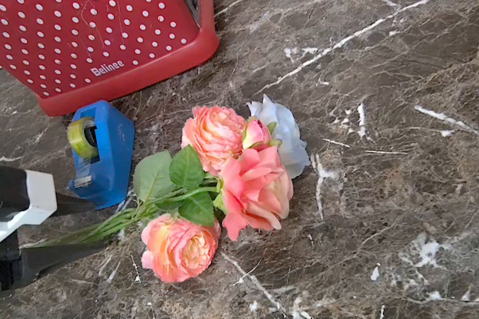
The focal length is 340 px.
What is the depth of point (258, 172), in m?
0.294
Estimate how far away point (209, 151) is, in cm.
32.1
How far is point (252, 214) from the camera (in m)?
0.300
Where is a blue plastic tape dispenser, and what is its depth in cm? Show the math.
Pixel: (99, 131)
Opposite edges: (100, 101), (100, 208)
Size in the image = 208 − 101 = 107 px
Actual size ≈ 12.2 cm
Distance = focal length × actual size / size in the image = 340 × 12.2 / 107 = 38.8 cm
